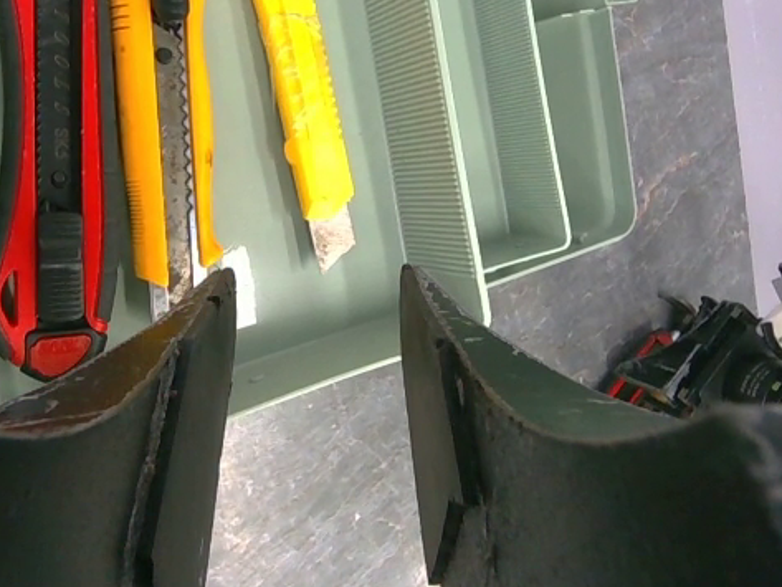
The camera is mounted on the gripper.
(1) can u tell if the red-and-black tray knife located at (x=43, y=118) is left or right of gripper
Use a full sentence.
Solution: Compared with the jaws, the red-and-black tray knife located at (x=43, y=118) is off to the left.
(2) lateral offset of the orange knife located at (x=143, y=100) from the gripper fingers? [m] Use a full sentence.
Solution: To be in line with the orange knife located at (x=143, y=100), the fingertips should slide 0.055 m to the left.
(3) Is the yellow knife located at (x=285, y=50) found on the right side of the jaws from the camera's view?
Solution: No
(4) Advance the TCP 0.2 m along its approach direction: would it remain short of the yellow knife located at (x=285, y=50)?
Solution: No
